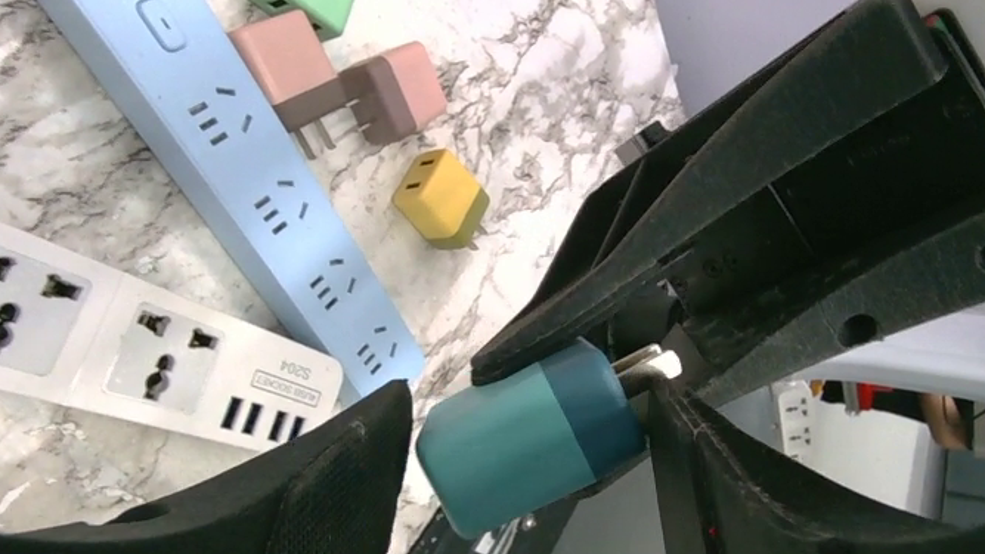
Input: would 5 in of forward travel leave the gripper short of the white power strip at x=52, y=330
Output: No.
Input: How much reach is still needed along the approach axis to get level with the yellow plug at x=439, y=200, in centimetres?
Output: I'd say 19.5 cm.
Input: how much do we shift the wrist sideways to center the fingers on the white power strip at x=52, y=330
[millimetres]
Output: Roughly 158 mm left for the white power strip at x=52, y=330.
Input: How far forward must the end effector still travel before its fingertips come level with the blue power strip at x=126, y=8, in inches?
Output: 5.7 in forward.
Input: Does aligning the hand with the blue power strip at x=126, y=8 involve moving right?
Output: No.
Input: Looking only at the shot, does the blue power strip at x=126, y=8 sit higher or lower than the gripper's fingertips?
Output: In the shot, the blue power strip at x=126, y=8 appears higher than the gripper's fingertips.
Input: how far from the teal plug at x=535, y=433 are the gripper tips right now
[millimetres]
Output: Estimated at 19 mm.
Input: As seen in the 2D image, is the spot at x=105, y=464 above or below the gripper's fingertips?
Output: In the 2D image, the spot at x=105, y=464 is below the gripper's fingertips.
